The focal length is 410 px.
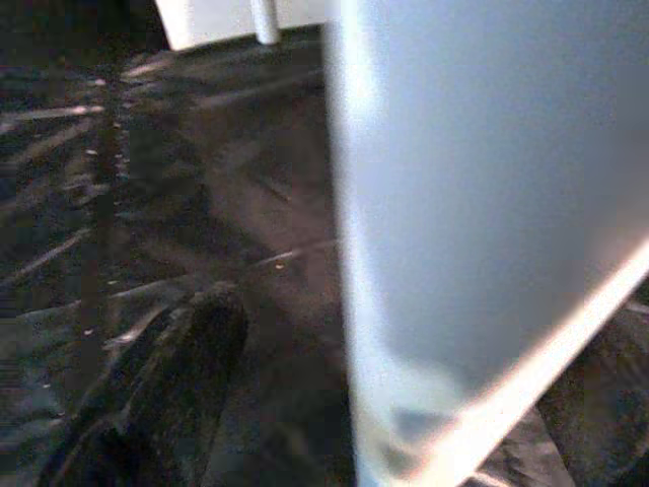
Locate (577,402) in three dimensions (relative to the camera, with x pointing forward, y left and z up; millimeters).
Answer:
(74, -45, -29)

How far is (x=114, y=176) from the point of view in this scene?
329 mm

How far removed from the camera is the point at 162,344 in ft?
0.230

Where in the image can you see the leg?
[478,202]

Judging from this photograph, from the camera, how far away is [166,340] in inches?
2.79

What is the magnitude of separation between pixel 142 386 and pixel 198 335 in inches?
0.59

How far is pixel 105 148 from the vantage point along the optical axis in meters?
0.357

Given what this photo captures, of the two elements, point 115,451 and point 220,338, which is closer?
point 115,451

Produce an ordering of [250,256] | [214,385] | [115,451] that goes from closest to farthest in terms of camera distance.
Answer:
[115,451] → [214,385] → [250,256]

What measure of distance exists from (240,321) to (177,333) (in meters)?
0.025

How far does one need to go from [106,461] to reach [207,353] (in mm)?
26

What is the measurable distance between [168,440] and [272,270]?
0.185m

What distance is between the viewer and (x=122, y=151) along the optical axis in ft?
1.157

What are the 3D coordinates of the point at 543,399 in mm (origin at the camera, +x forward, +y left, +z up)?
(81, -42, -31)

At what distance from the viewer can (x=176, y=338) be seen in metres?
0.072

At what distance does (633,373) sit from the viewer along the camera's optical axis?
6.4 cm

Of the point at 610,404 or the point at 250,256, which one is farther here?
the point at 250,256

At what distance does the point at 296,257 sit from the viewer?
257 mm
